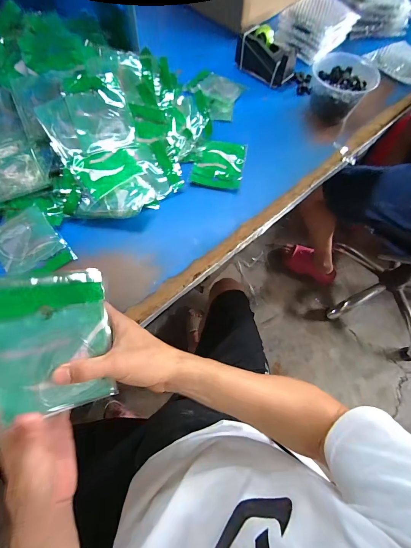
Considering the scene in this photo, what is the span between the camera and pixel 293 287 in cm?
124.5

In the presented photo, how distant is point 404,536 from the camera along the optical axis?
179 mm

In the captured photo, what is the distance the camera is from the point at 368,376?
43.34 inches

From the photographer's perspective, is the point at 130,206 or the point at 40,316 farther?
the point at 130,206

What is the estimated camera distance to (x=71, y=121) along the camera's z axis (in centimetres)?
48.1

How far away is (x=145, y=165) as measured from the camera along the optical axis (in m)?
0.510

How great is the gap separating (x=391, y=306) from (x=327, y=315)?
1.173 feet

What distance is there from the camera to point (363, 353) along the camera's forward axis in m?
1.141

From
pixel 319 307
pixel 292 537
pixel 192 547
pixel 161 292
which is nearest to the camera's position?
pixel 292 537

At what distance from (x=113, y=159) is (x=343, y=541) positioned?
570mm

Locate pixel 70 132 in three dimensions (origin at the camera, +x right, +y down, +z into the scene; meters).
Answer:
(-0.239, -0.251, 0.480)

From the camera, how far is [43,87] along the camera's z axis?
0.468 m

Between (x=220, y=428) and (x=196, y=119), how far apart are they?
59.7 cm

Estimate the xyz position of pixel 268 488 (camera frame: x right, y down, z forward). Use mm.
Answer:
(71, 240, 304)

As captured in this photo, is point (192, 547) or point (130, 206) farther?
point (130, 206)

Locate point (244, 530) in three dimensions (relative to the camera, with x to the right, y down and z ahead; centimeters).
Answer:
(3.7, 24.3, 25.6)

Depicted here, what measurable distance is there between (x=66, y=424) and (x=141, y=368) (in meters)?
0.143

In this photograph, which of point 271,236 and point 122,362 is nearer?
point 122,362

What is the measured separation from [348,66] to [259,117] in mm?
217

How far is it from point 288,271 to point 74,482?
1.126 m

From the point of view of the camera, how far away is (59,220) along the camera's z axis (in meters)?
0.485

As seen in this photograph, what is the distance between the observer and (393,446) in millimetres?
254

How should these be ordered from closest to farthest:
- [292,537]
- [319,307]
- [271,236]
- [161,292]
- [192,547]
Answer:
[292,537] < [192,547] < [161,292] < [319,307] < [271,236]
